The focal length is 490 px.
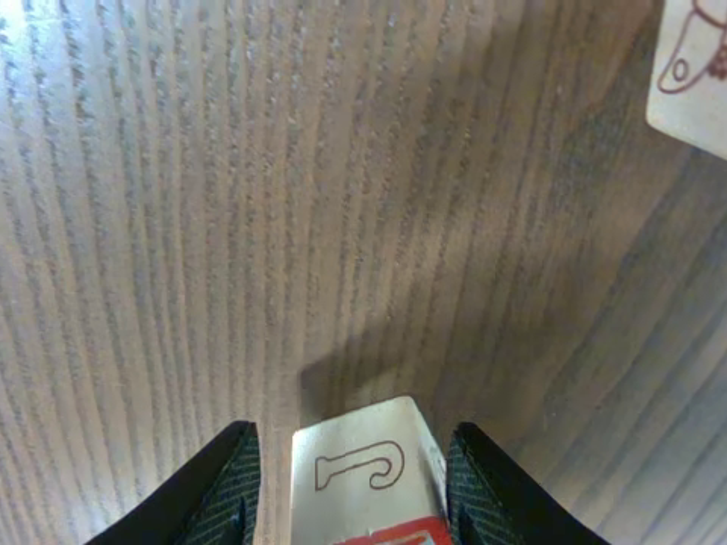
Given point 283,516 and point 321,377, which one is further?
point 283,516

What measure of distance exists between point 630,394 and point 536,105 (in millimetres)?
76

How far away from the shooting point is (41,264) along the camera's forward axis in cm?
8.8

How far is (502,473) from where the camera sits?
0.072 metres

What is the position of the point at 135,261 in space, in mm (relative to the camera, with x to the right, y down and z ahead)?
(-42, -2, 90)

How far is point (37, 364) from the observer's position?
9.9cm

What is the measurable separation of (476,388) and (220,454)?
6.0cm

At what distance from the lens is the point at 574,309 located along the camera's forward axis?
0.340ft

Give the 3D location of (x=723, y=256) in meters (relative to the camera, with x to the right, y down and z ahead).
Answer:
(0.072, -0.003, 0.100)

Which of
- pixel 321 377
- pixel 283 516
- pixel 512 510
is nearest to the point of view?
pixel 512 510

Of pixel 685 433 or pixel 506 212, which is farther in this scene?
pixel 685 433

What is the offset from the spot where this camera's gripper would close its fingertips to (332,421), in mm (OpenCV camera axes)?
(-3, 0, 16)

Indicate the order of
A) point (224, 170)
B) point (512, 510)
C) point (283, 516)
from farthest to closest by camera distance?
point (283, 516)
point (224, 170)
point (512, 510)

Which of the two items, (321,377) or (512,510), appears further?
(321,377)

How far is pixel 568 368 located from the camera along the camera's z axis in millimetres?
112

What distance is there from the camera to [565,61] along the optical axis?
7.8 centimetres

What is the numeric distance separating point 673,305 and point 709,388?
30mm

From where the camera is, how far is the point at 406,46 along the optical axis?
0.075m

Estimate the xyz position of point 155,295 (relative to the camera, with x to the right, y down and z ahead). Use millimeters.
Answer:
(-40, 5, 94)

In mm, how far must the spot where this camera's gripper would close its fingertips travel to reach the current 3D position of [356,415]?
16

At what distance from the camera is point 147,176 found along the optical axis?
8.2 centimetres

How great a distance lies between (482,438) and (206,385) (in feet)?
0.192

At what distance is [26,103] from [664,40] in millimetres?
99

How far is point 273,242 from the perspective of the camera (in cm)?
9.0

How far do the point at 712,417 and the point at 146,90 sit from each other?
0.146 meters

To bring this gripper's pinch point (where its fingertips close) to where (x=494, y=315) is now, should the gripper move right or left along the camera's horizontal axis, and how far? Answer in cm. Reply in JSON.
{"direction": "right", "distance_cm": 3.1}

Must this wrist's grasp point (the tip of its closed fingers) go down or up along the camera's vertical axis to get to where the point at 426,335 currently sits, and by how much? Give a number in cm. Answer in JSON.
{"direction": "up", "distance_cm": 2.1}
